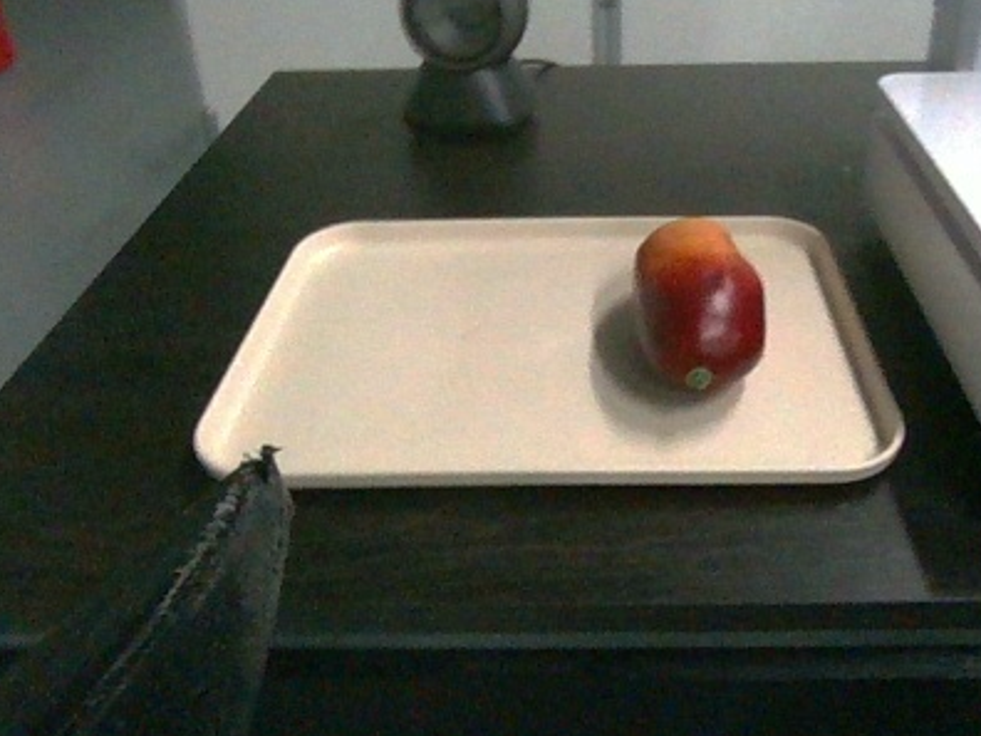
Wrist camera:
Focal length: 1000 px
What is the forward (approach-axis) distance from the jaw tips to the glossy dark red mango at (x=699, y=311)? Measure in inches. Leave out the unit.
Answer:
11.4
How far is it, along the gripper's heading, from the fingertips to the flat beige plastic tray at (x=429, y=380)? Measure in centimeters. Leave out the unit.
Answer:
30.9
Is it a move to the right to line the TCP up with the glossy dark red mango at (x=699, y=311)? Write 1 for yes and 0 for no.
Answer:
1
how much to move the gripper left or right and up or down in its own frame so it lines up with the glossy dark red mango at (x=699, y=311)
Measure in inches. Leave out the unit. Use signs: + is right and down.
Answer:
1.4, 6.4
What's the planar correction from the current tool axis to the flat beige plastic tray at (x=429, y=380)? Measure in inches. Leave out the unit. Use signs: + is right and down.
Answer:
-3.5, 8.5
